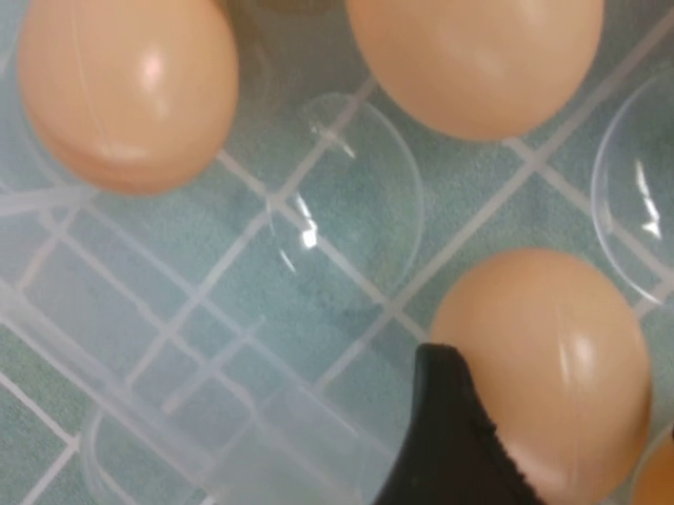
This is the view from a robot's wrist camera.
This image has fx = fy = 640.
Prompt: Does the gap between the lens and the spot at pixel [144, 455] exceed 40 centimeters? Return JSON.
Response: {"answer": false}

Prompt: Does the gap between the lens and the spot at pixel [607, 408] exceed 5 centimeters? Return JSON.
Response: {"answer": true}

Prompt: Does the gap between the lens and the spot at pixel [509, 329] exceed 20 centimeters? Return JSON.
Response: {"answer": false}

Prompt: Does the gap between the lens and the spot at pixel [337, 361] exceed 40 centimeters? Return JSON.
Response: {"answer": false}

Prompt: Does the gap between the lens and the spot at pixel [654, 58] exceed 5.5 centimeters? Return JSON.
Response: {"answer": true}

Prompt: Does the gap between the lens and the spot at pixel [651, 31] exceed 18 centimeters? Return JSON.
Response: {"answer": false}

